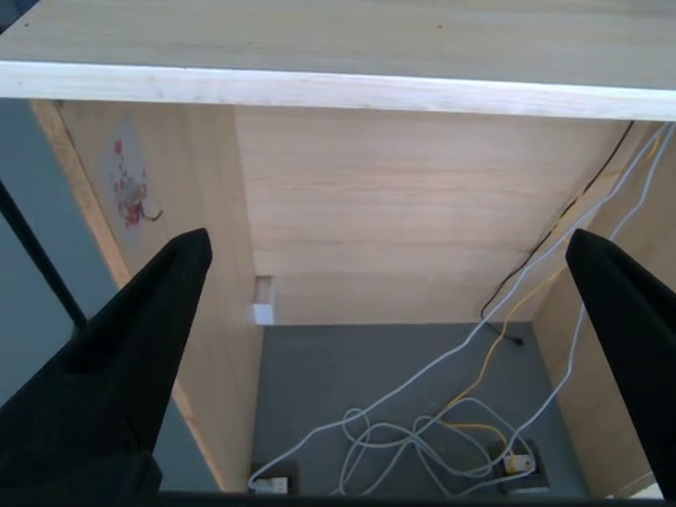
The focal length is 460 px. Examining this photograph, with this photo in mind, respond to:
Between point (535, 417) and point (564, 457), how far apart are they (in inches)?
3.93

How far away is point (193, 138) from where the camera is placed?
531 millimetres

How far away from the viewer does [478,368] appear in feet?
3.865

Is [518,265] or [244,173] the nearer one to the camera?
[244,173]

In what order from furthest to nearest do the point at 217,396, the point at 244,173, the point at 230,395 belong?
the point at 244,173
the point at 230,395
the point at 217,396

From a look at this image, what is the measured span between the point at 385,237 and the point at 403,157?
0.207 metres

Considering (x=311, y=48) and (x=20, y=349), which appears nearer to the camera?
(x=311, y=48)

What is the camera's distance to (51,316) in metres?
1.278

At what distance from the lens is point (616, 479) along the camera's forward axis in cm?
93.6

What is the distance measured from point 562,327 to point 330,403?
1.920ft

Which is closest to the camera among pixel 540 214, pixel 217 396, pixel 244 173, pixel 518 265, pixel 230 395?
pixel 217 396

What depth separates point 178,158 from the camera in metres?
0.464

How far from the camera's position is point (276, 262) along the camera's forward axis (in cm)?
105.6

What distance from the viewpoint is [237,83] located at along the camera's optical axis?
8.06 inches

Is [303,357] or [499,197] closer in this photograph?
[499,197]

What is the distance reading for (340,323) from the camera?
4.064 ft

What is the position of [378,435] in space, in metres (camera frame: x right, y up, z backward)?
(0.095, -0.416, -1.070)

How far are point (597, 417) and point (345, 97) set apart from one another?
1047 mm

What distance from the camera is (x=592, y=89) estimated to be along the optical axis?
20.6cm

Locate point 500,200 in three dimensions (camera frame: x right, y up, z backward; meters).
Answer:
(0.333, 0.106, -0.949)

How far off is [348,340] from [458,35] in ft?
3.355

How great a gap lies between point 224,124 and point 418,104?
0.540 meters

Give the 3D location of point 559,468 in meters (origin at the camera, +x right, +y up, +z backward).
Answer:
(0.504, -0.486, -1.041)
